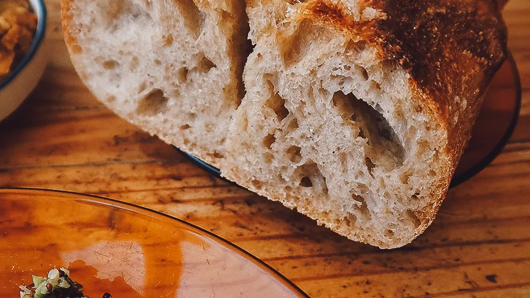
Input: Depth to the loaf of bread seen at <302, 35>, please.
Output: 34.4 cm.
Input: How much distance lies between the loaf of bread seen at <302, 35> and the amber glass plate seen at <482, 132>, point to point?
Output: 9.7 cm.
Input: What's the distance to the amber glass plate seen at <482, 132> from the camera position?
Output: 39.9 cm.
